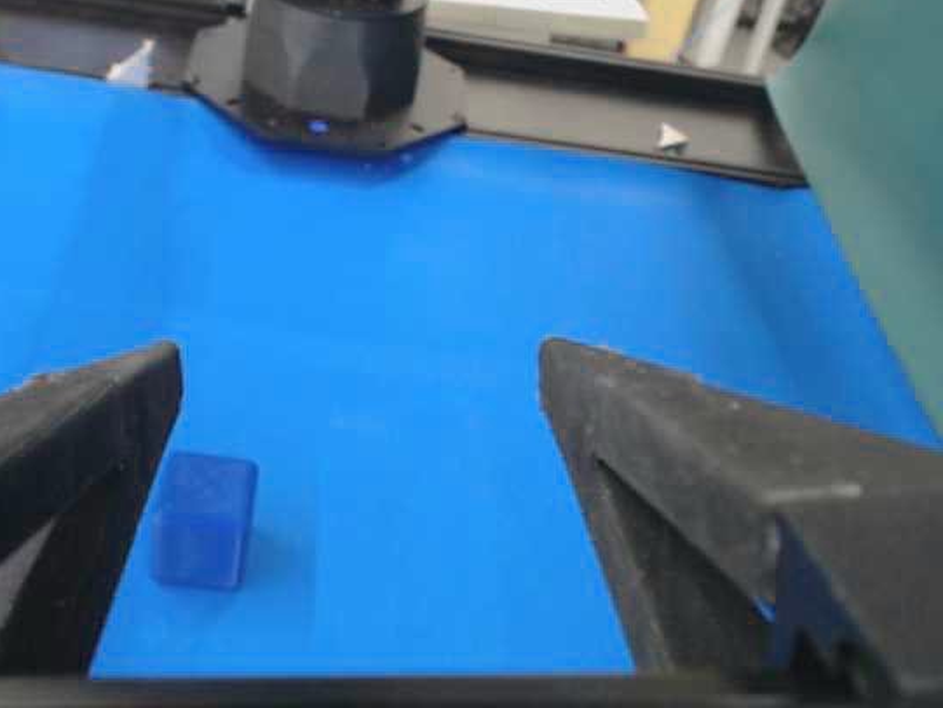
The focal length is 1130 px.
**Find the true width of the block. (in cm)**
3.6

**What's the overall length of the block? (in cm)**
5.6

